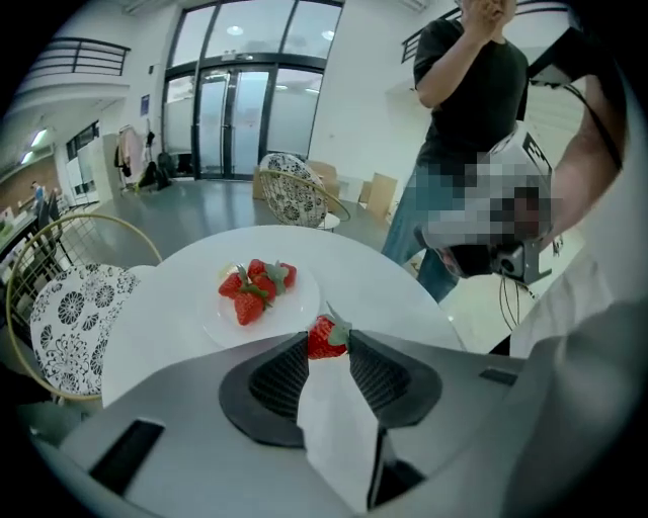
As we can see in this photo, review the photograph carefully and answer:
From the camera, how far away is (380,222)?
286.0cm

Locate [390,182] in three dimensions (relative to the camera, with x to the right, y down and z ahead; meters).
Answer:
(1.456, -1.732, 3.112)

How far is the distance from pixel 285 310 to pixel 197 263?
0.164m

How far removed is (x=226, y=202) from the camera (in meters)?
2.139

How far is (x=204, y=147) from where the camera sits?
92.24 inches

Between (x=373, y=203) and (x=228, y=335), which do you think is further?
(x=373, y=203)

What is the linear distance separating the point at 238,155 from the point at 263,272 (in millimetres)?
3760

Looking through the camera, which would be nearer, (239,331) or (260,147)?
(239,331)

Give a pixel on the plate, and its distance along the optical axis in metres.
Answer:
(295, 310), 0.177 metres

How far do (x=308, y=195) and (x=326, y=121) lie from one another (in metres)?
2.880

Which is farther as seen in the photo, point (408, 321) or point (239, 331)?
point (408, 321)

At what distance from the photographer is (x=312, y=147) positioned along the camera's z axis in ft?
8.535

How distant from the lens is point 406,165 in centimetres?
294.0

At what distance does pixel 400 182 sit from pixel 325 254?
383.5 cm

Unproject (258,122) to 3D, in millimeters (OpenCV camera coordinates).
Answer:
(-1340, -2723, 2315)

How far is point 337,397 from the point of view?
0.373ft

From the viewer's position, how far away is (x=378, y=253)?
33.9 cm

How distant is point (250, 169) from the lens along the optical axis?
2872 mm
